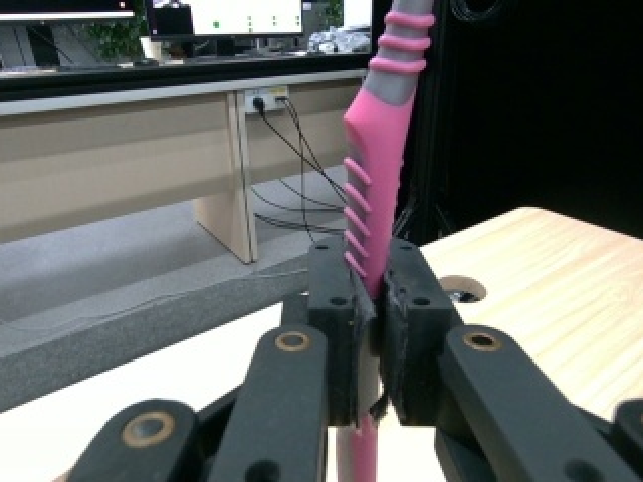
Seen from the camera, the point at (43, 458) lies at a depth of 0.9 feet.
Seen from the camera, the point at (151, 77) lies at a depth of 2.8 feet.
Seen from the camera, the point at (129, 163) lies at a depth of 4.4 feet.
Seen from the camera, the point at (451, 231) lies at a depth of 4.7 feet.
Seen from the camera, the point at (73, 274) lies at a depth of 5.6 feet.
